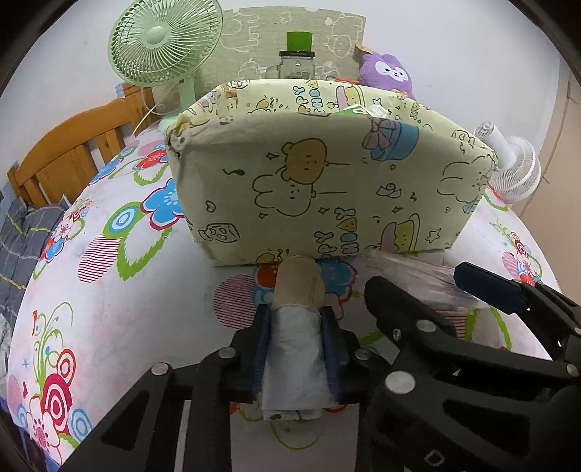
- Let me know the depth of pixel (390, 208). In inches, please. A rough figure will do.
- 5 in
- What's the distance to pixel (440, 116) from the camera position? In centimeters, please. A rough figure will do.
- 14 cm
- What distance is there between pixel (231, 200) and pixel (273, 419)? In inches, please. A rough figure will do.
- 4 in
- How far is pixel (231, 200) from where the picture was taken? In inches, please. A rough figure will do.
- 4 in
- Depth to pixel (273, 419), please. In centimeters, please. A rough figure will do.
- 8 cm
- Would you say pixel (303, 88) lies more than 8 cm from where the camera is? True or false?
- True
